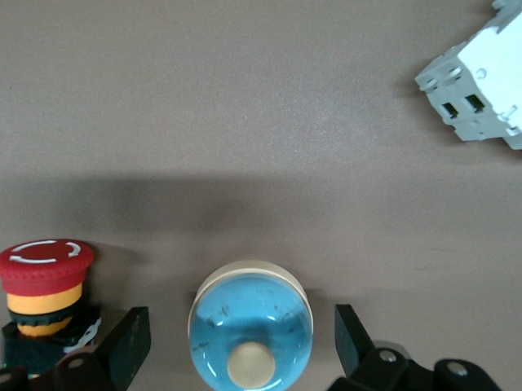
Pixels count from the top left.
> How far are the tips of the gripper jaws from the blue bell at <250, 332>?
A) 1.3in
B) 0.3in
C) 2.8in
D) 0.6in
A
